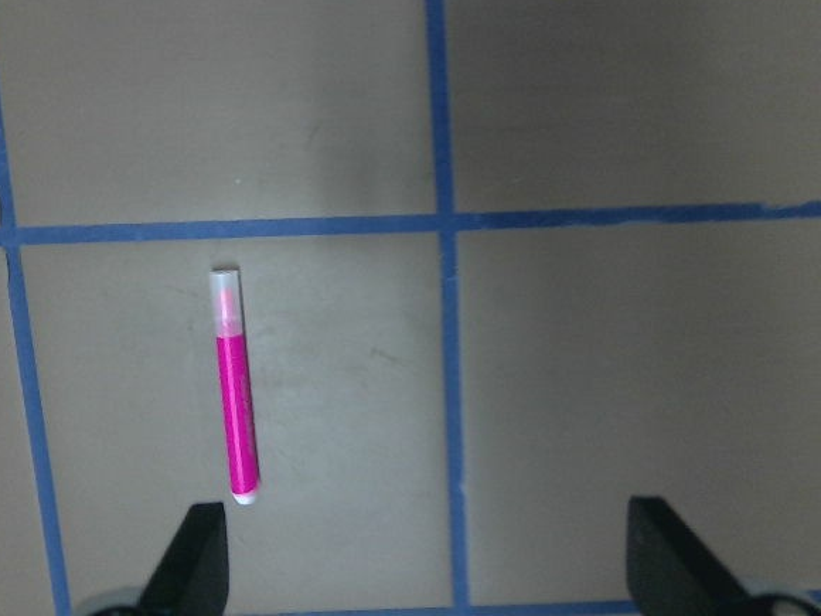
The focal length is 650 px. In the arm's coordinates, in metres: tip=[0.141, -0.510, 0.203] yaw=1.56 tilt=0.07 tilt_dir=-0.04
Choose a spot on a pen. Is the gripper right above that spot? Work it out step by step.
Pen: at (224, 279)
Going straight down, the gripper lands at: (395, 319)
Gap right in the image ≈ -0.090 m
Gap up in the image ≈ 0.024 m
Image right, in the arm's axes = (cos(yaw), sin(yaw)) = (cos(1.56), sin(1.56)) = (0.011, 1.000)
Image up, in the arm's axes = (-sin(yaw), cos(yaw)) = (-1.000, 0.011)
Move = gap right × image right + gap up × image up = -0.090 × (0.011, 1.000) + 0.024 × (-1.000, 0.011) = (-0.025, -0.090) m
Goal = tip + move = (0.141, -0.510) + (-0.025, -0.090) = (0.116, -0.600) m
Length of the move = √((-0.025)² + (-0.090)²) = 0.093 m
Lined up (within 0.02 m)? 0.093 ≥ 0.02, so no
